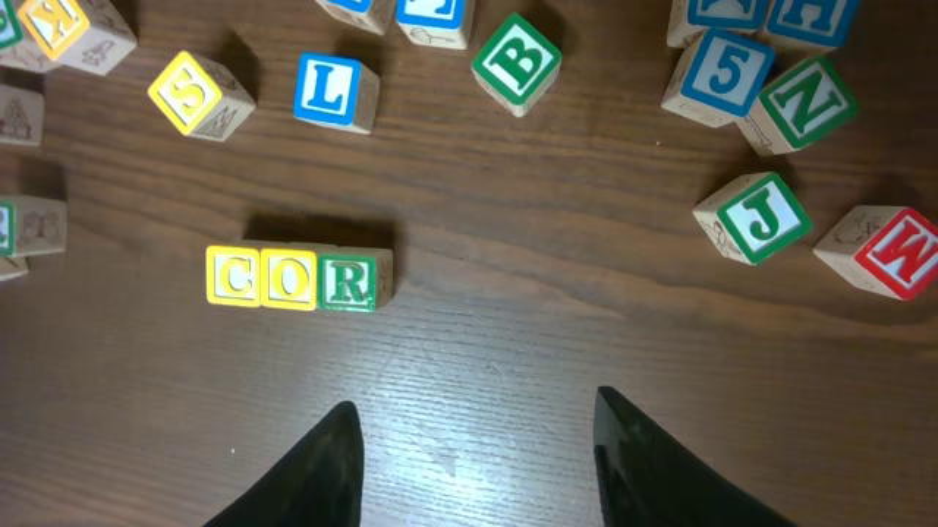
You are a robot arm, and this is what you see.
Q1. Estimate how far from the lens the red-lettered cube is.
1. 73 mm
2. 120 mm
3. 197 mm
A1. 3

Q2. which way to nudge the arm for the red-lettered cube, left or right
1. left
2. right
A2. 2

